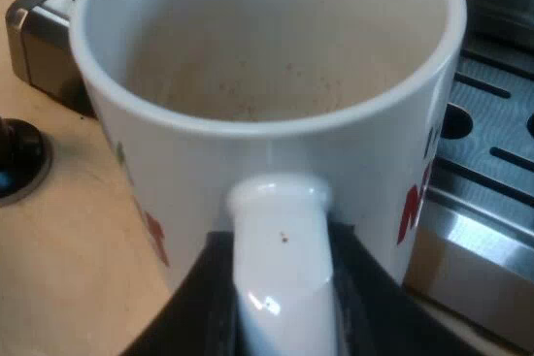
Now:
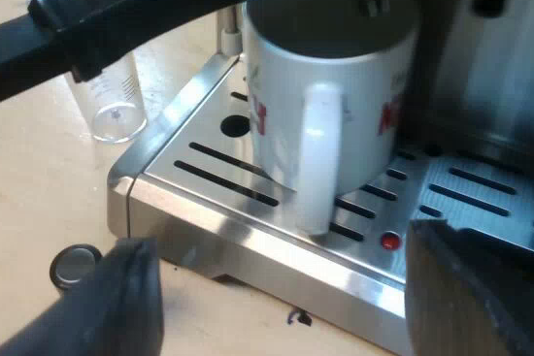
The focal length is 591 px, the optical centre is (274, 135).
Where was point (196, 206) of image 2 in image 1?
hidden
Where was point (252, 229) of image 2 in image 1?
hidden
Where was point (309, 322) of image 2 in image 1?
hidden
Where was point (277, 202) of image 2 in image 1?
hidden
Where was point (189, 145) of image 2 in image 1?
out of view
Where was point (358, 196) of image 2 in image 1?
hidden
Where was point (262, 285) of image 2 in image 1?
hidden
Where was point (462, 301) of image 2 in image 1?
on the gripper
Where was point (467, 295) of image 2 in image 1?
on the gripper
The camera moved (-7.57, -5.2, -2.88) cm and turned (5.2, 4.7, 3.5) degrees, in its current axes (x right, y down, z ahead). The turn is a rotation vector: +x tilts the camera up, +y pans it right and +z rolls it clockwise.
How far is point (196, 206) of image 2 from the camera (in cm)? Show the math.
Match in image 1: hidden, so can't triangulate
Depth ≈ 31.5 cm
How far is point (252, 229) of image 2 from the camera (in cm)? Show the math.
Match in image 1: hidden, so can't triangulate
Depth ≈ 30.4 cm
